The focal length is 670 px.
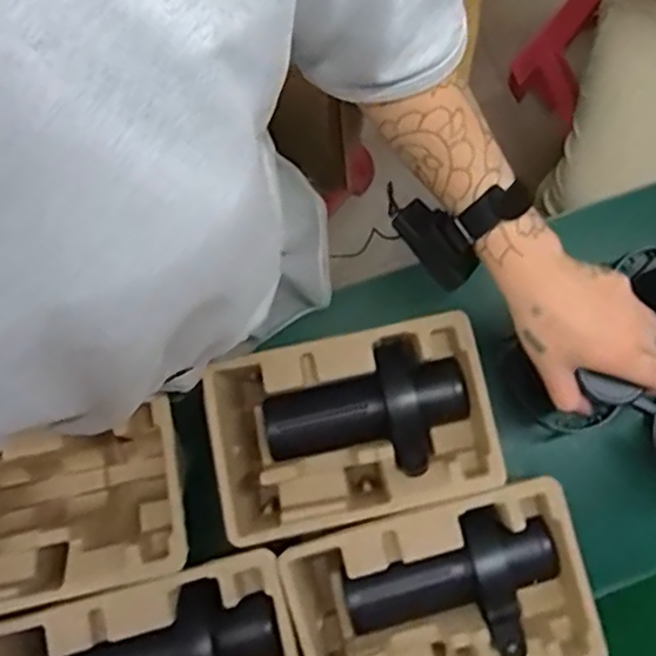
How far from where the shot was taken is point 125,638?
553 millimetres

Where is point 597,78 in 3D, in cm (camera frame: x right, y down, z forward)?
(36.7, -33.8, 85.1)

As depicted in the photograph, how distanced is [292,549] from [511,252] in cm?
28.8

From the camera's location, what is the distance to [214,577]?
0.547 metres

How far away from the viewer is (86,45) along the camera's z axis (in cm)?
17.6

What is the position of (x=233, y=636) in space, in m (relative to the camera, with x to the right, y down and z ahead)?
(-0.072, 0.236, 0.557)

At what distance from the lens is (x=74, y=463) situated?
631mm

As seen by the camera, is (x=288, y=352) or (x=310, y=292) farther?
(x=310, y=292)

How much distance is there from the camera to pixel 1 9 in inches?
6.17

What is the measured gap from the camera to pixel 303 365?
0.564 meters

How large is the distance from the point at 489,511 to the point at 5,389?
0.396 meters

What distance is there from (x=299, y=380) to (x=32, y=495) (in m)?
0.289

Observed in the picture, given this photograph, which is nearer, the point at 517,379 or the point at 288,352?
the point at 288,352

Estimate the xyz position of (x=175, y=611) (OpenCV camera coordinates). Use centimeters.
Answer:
(-11.6, 21.6, 55.6)

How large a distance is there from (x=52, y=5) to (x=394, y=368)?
44.6 cm

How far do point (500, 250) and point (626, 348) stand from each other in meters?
0.115

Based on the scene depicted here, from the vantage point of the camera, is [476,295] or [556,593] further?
[476,295]

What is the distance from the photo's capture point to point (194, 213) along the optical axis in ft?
0.817

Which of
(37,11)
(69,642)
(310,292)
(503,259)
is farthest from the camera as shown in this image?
(310,292)

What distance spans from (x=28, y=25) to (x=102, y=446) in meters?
0.521

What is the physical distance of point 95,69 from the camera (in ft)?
0.598

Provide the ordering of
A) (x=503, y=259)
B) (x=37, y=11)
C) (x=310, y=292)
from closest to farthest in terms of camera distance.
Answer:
(x=37, y=11), (x=503, y=259), (x=310, y=292)

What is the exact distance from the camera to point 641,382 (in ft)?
1.556
